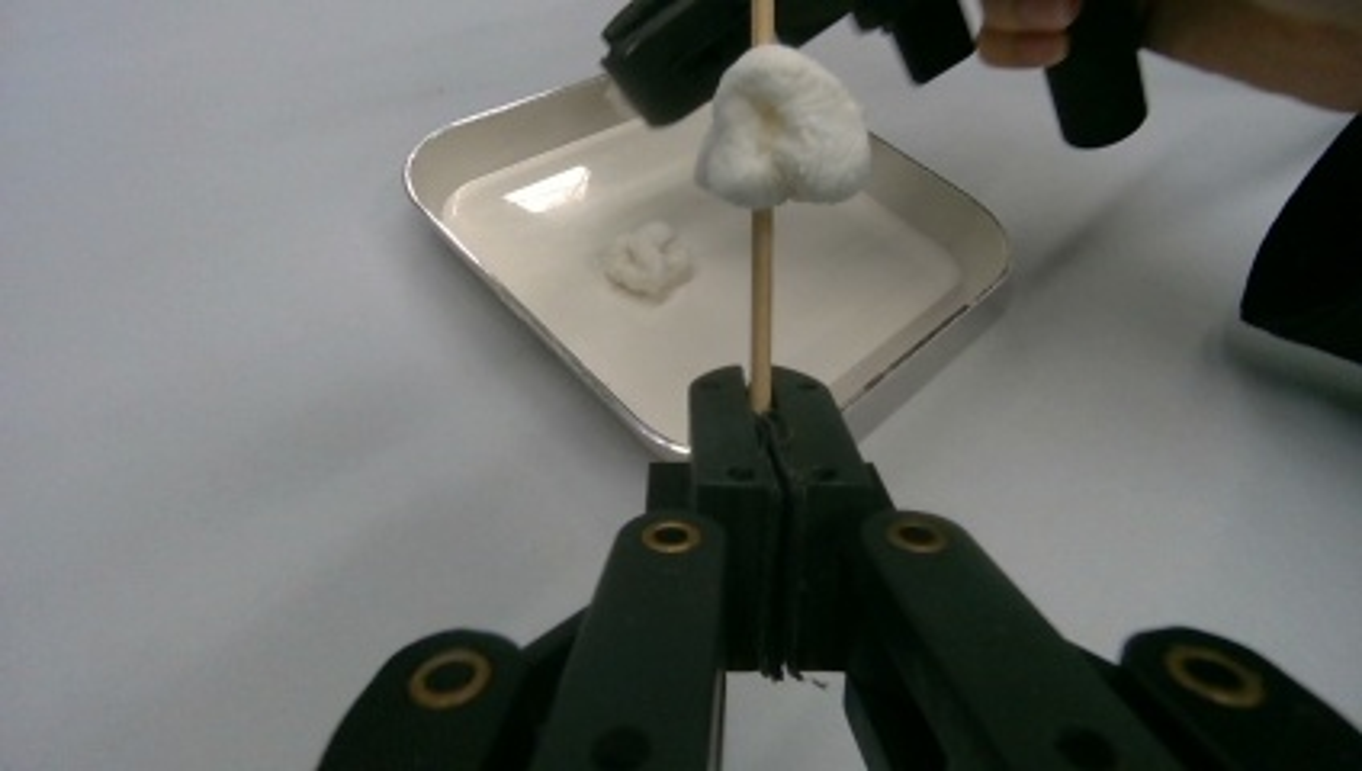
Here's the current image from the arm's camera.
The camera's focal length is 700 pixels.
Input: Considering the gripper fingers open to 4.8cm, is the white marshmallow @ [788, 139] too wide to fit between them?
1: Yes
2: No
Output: 2
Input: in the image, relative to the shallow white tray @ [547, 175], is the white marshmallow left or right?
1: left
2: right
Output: 2
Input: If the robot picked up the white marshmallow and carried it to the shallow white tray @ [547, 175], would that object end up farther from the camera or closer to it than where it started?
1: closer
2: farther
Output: 2
